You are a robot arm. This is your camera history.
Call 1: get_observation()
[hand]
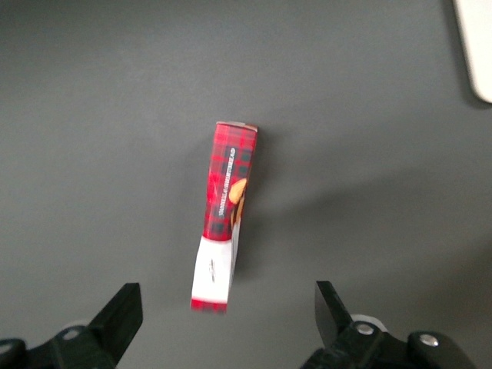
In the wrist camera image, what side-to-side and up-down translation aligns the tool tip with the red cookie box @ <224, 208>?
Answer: Left 1.1 cm and up 0.8 cm
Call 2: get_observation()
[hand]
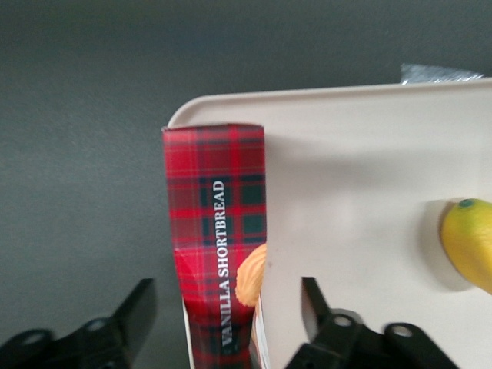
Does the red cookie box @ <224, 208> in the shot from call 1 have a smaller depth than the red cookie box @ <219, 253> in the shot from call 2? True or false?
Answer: False
